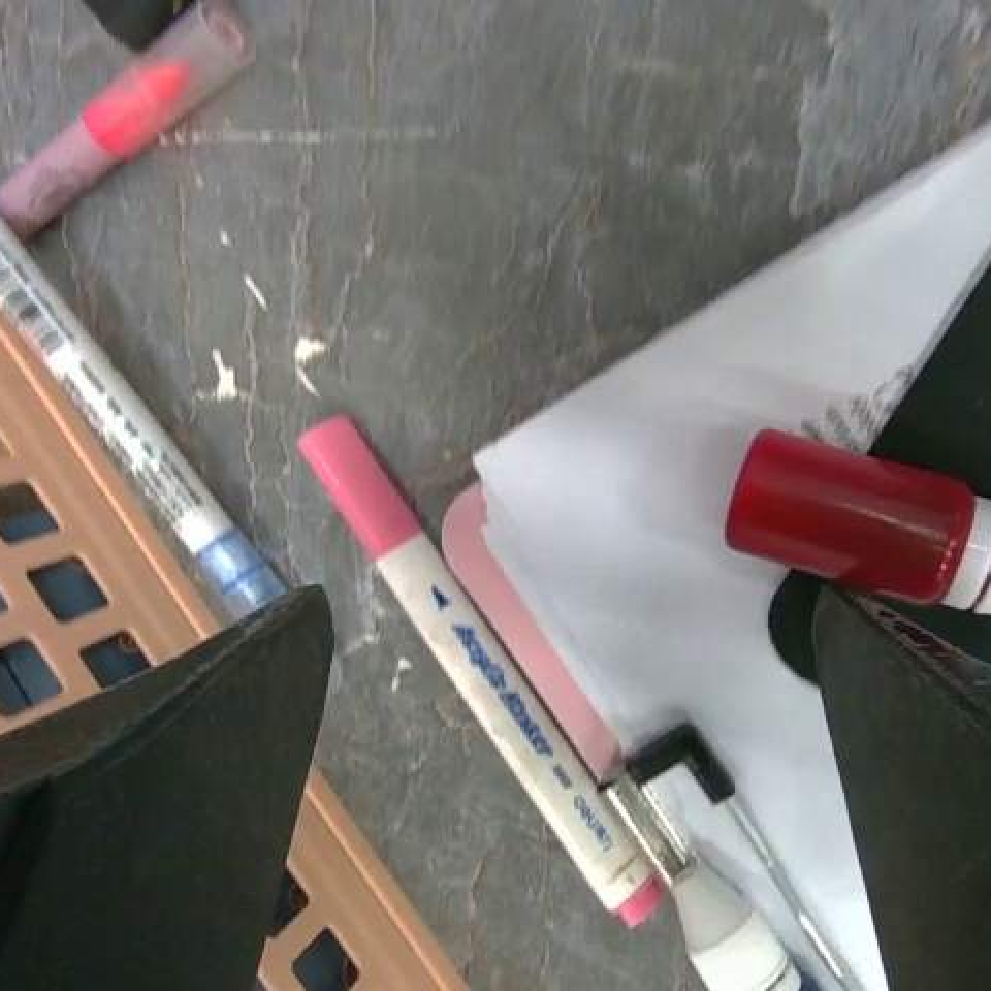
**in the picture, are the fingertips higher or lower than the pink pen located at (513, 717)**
Higher.

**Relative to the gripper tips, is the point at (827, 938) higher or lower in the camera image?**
Lower.

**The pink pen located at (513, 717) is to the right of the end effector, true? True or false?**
False.

